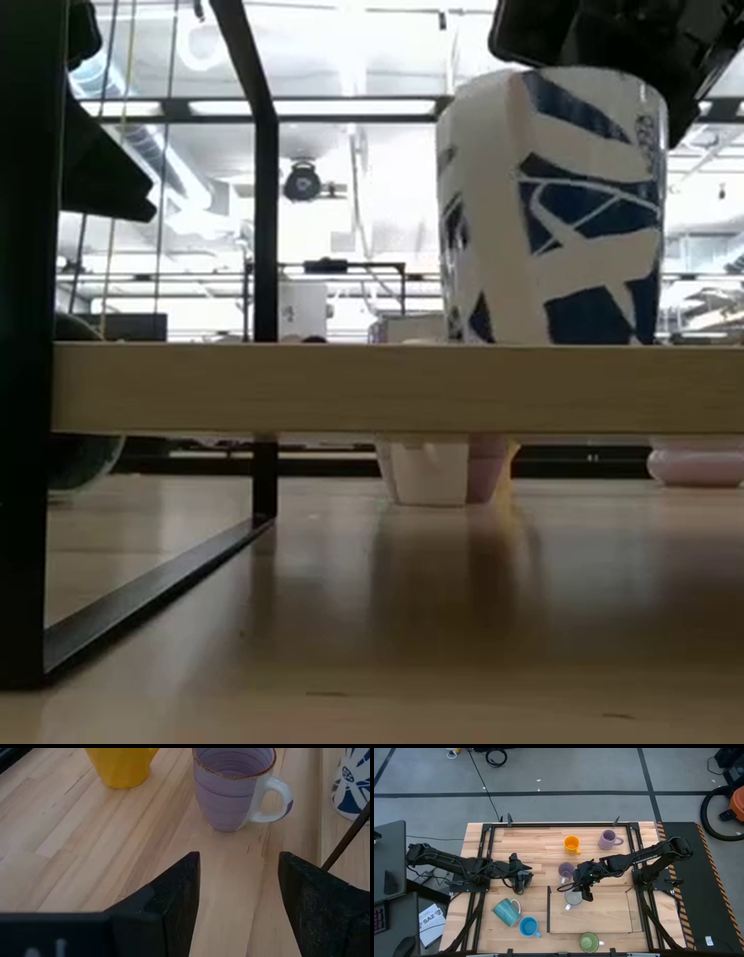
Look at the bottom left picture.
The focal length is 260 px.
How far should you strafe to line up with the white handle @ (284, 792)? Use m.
0.054 m to the right

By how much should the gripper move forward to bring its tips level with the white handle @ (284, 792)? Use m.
0.159 m

